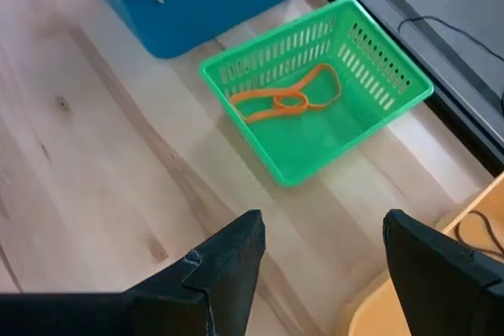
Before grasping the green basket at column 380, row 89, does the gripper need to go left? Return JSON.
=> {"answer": false}
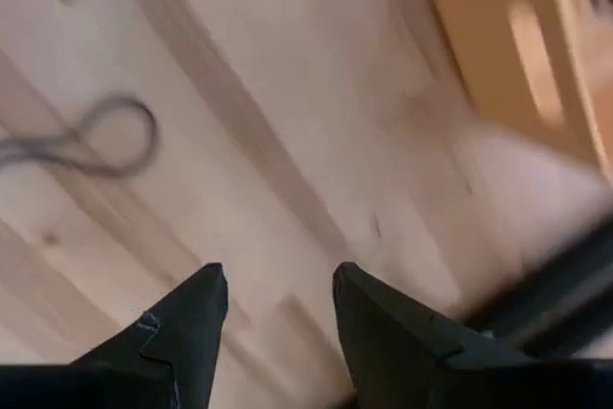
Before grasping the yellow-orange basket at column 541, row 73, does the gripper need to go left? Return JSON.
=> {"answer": false}
